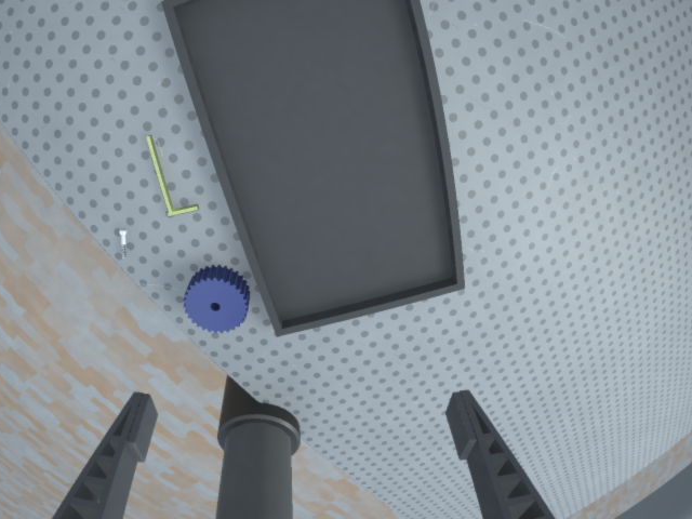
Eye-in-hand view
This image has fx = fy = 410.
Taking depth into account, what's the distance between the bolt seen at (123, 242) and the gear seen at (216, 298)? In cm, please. 9 cm
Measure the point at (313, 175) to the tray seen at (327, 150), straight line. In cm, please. 2 cm
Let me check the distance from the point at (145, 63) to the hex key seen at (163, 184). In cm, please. 9 cm
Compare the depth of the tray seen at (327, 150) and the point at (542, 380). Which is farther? the point at (542, 380)
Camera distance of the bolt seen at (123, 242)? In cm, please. 30 cm
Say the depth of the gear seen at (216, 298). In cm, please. 31 cm
